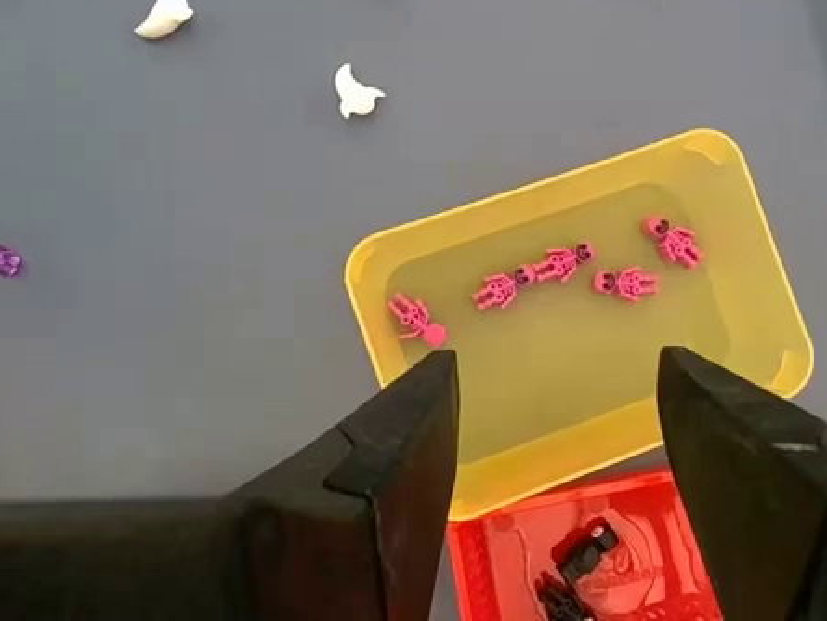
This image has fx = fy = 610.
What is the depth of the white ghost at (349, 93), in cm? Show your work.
Physical span ≈ 2.6 cm
Edges: (335, 82), (372, 111)
Span in pixels = √((372 - 335)² + (111 - 82)²) = 47 px
Distance from the camera = focal length · physical span / span in pixels = 610 · 2.6 / 47 = 33.7 cm
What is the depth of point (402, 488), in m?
0.067
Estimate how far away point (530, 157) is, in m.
0.331
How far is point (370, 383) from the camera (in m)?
0.316
